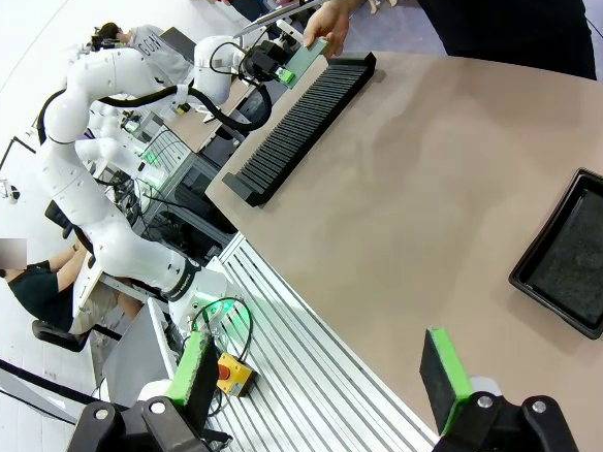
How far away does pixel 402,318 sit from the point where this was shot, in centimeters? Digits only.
50
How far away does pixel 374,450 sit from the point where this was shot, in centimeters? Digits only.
55
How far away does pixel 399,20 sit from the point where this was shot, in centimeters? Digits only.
277
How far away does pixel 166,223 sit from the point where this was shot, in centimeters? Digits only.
236
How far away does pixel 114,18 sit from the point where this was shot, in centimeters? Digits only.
356
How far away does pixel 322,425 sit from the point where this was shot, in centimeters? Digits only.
64
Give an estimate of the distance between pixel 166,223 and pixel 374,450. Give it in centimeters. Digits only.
211
